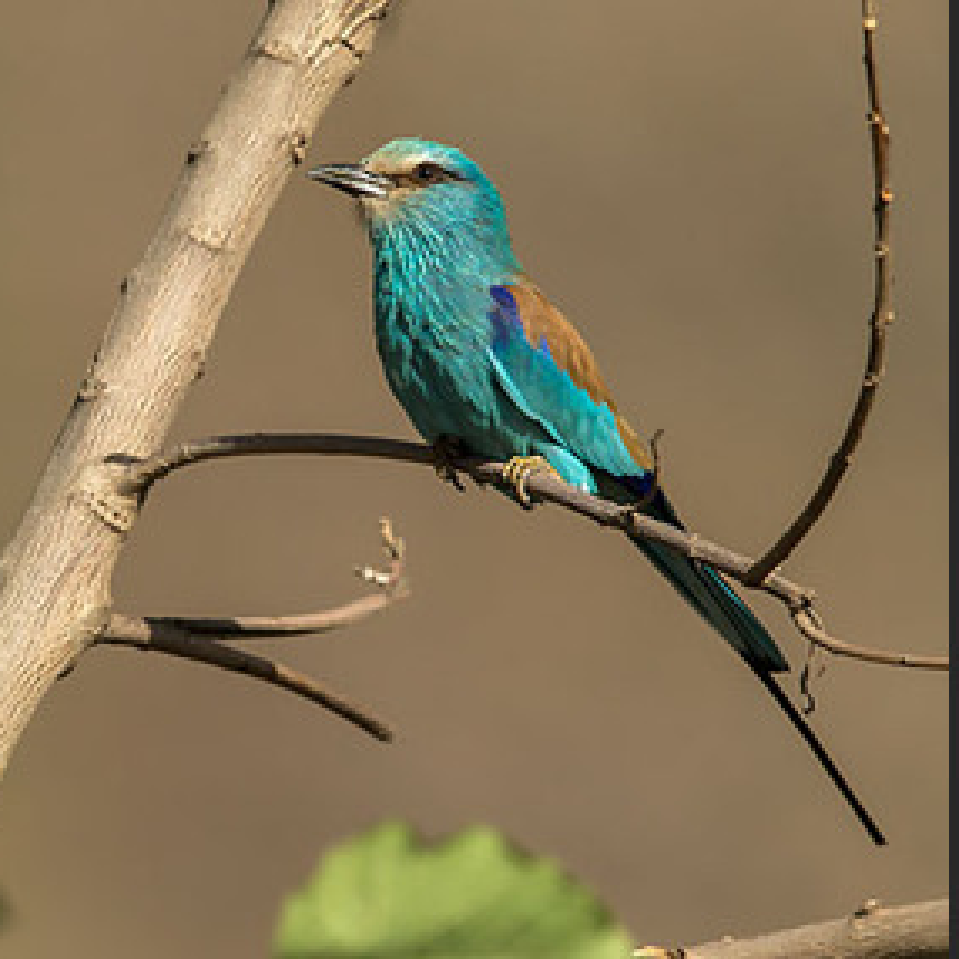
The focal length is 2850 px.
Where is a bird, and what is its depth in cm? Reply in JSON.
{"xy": [518, 373], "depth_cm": 126.3}
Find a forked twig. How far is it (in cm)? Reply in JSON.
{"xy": [263, 628], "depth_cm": 101.9}
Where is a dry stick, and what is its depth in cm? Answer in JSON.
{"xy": [534, 487], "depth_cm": 94.6}
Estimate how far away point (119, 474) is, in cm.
97.5
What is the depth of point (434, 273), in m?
1.309
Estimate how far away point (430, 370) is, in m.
1.268
